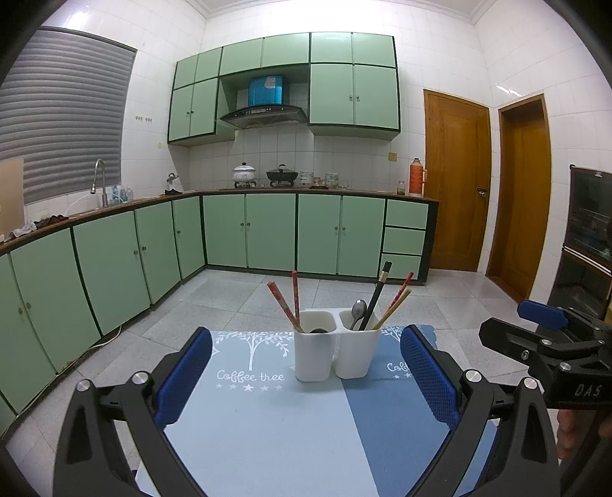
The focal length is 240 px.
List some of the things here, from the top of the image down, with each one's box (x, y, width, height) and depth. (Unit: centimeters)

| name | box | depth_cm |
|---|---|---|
| brown wooden door | [425, 90, 66, 181] | 195.5 |
| range hood | [221, 104, 86, 25] | 182.2 |
| orange thermos | [409, 158, 17, 36] | 177.2 |
| white cooking pot | [232, 162, 24, 21] | 208.7 |
| glass jar | [397, 181, 9, 15] | 180.7 |
| metal spoon | [350, 299, 17, 31] | 42.2 |
| white utensil holder | [294, 308, 86, 74] | 35.8 |

